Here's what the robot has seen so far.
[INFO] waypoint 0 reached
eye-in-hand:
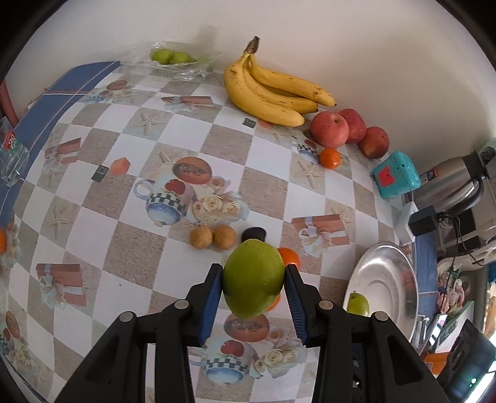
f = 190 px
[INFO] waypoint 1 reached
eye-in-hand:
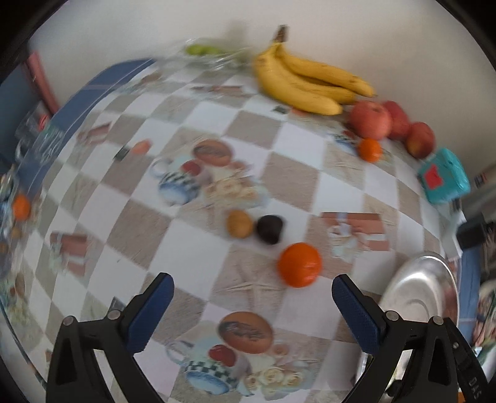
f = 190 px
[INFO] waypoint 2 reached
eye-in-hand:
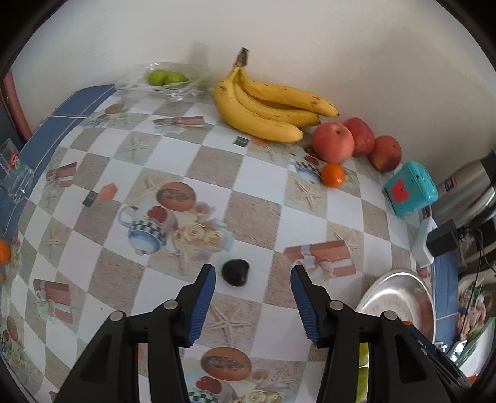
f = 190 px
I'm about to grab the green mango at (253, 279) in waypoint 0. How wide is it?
1.5 in
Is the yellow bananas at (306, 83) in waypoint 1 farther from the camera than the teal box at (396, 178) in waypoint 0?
No
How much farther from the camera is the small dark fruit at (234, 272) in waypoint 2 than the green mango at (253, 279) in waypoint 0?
3.0 in
